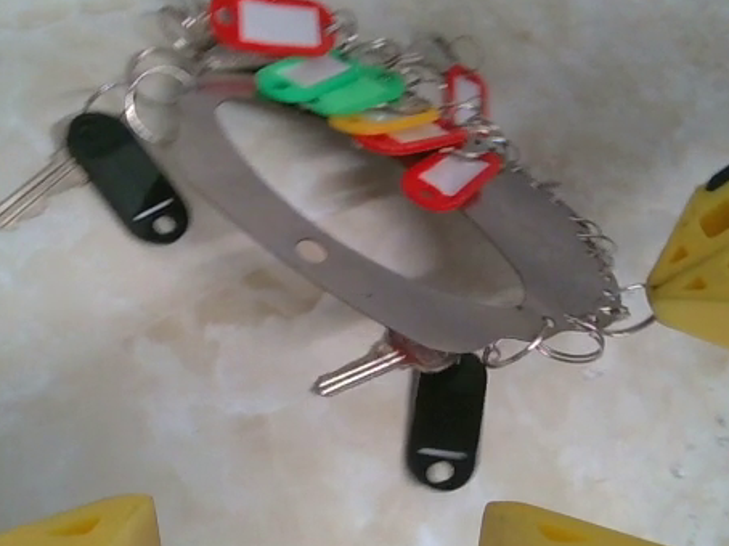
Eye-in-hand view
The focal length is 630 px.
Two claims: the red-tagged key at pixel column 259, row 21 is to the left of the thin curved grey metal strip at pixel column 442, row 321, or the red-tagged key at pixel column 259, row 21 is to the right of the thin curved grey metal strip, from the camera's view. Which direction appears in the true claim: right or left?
Left.
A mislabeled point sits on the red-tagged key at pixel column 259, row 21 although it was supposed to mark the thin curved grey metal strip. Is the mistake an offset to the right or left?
Left.
